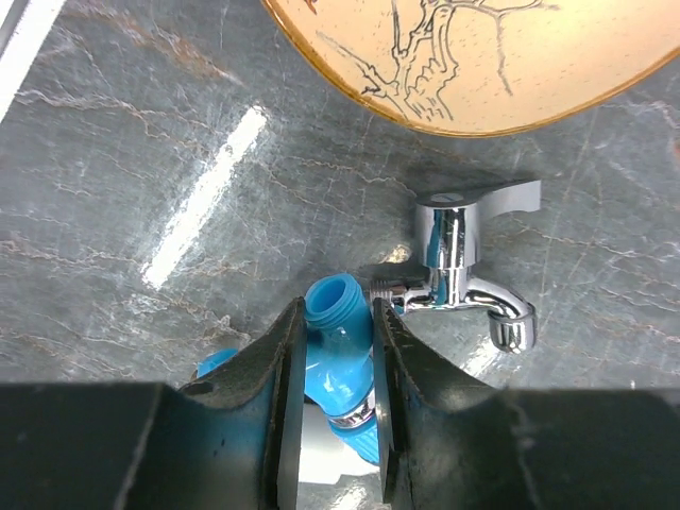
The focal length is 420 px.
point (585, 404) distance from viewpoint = 3 centimetres
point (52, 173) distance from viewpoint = 18 centimetres
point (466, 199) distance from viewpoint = 18 centimetres
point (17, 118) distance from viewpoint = 17 centimetres
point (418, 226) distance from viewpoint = 19 centimetres
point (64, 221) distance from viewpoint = 19 centimetres
